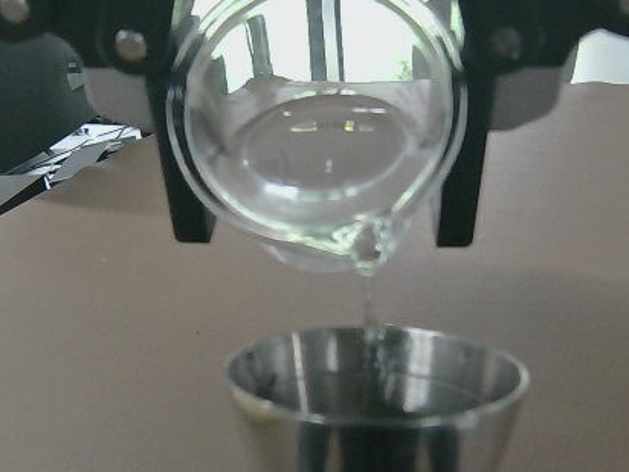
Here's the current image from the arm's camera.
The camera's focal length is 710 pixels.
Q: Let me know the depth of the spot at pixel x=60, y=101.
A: About 94.5 centimetres from the camera.
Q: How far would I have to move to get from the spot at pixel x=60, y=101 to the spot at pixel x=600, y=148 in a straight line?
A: roughly 68.7 centimetres
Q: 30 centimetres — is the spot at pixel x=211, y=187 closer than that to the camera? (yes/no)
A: Yes.
